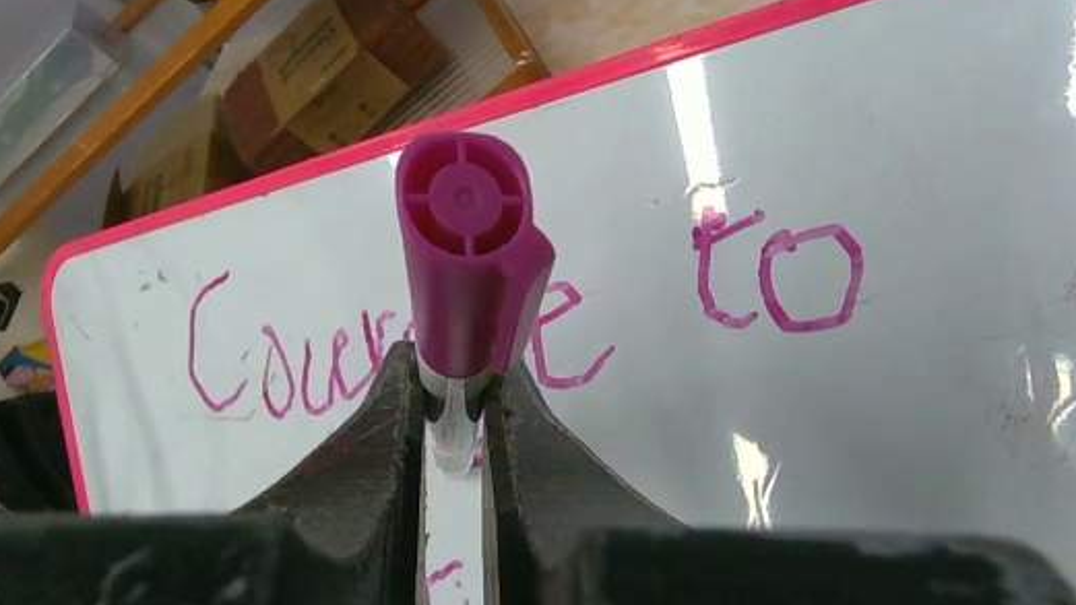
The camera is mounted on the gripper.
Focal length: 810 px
[request] Which half, bottom or top, does the writing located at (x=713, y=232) occupy after the frame is given a three-quarter turn clockwise?
[A] bottom
[B] top
[reply] [B] top
[request] If the photo were mistakenly rotated 180 degrees and then flipped left-to-right, which side of centre would the writing be on, left or right?
[A] left
[B] right
[reply] [B] right
